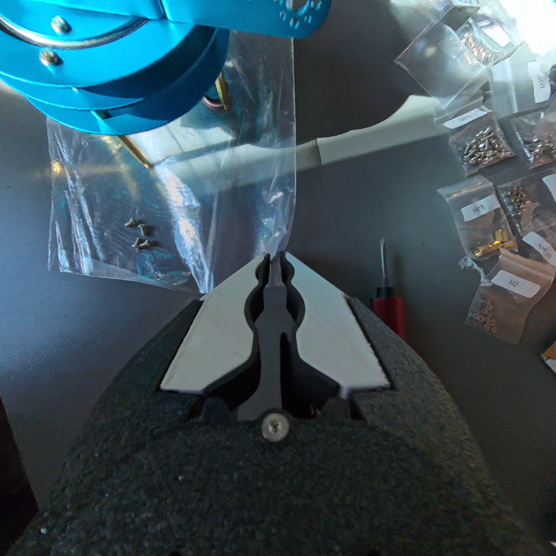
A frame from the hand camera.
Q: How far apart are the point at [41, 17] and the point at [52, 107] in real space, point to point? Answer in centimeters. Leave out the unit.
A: 3.5
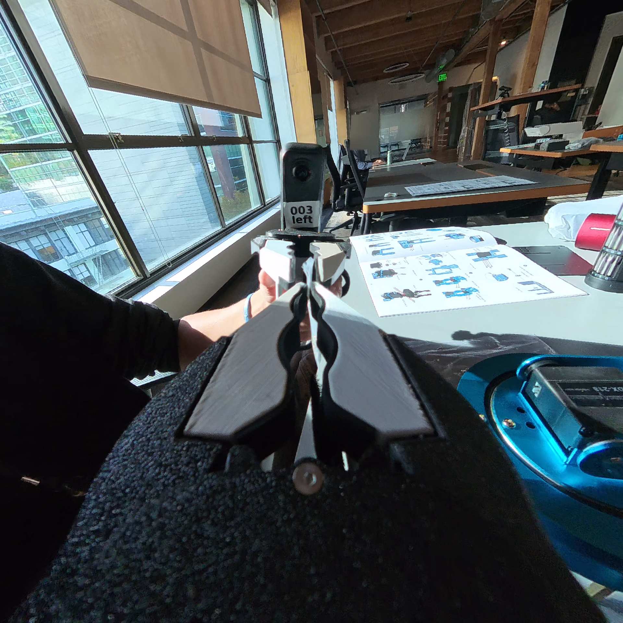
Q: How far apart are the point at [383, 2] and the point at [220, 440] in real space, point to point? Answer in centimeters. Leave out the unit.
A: 729.1
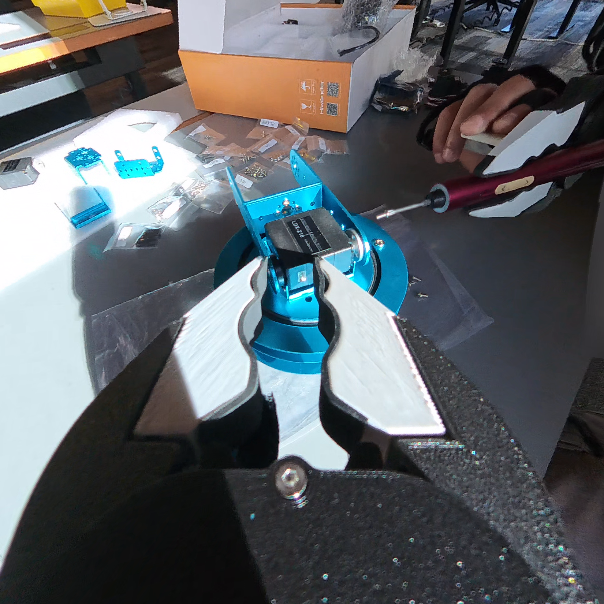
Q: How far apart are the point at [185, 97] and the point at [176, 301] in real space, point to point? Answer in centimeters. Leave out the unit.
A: 49.4
